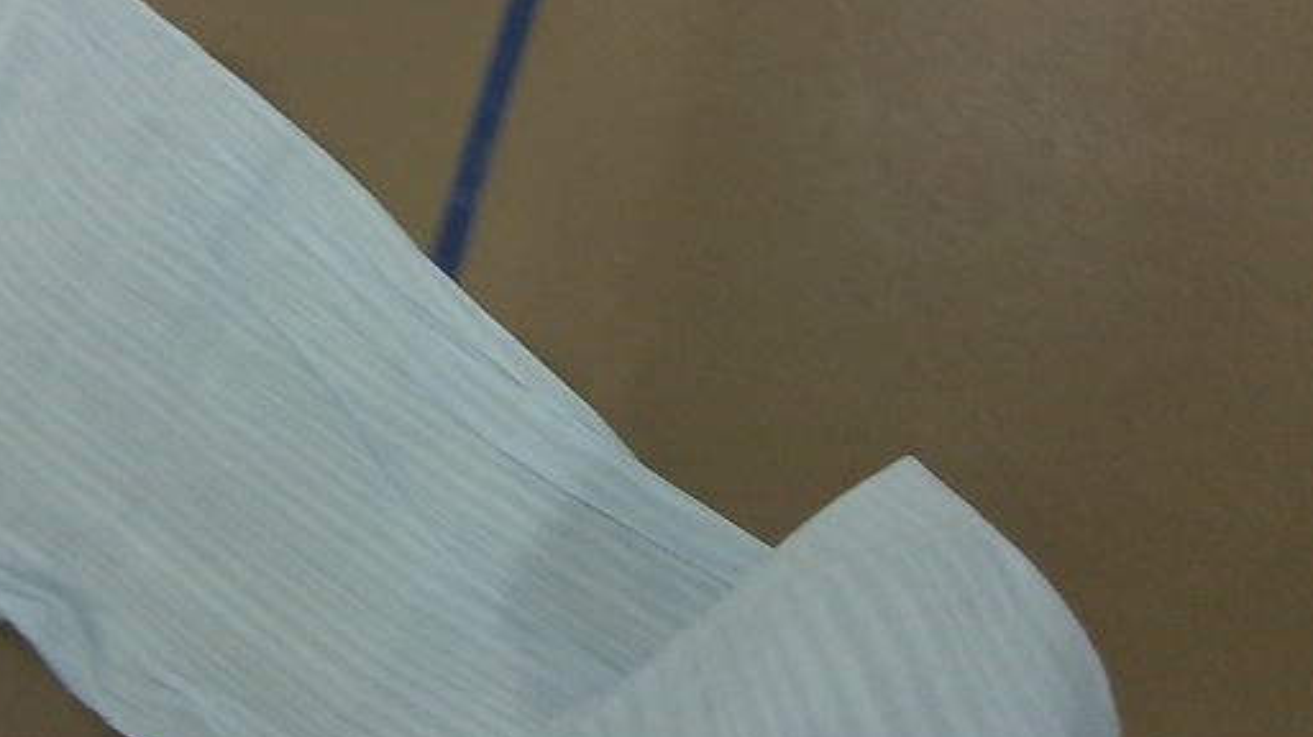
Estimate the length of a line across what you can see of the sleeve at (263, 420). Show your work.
Physical size ≈ 15.9 cm
Endpoints: (49, 661), (415, 251)
Apparent size = √((415 − 49)² + (661 − 251)²) = 550 px
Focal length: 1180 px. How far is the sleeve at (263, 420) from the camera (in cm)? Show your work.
Depth = focal length × physical size ÷ apparent size = 1180 × 15.9 ÷ 550 = 34.1 cm
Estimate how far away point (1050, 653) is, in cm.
22.1
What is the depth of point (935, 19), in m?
0.33
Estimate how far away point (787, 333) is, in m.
0.32
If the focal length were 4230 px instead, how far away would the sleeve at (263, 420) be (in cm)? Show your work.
Depth = focal length × physical size ÷ apparent size = 4230 × 15.9 ÷ 550 = 122.3 cm
